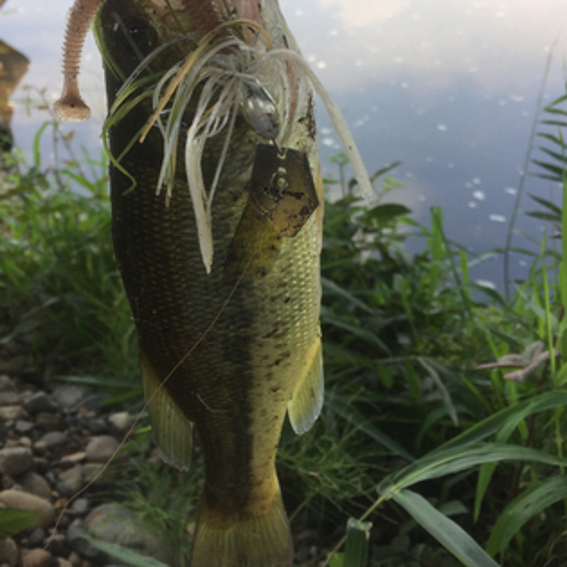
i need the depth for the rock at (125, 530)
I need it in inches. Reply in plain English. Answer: The depth of the rock at (125, 530) is 34.2 inches.
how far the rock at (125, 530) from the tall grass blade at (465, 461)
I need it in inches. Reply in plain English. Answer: Between the rock at (125, 530) and the tall grass blade at (465, 461), the distance is 14.9 inches.
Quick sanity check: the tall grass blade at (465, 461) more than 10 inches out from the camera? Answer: Yes.
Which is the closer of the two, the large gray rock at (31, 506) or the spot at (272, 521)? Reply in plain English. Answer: Between the large gray rock at (31, 506) and the spot at (272, 521), the one more in the foreground is the spot at (272, 521).
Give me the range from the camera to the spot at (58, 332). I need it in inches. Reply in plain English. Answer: The camera sees the spot at (58, 332) at a depth of 44.1 inches.
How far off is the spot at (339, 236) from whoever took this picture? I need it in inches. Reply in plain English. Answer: Relative to the camera, the spot at (339, 236) sits at a depth of 42.9 inches.
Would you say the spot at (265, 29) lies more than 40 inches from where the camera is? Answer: No.
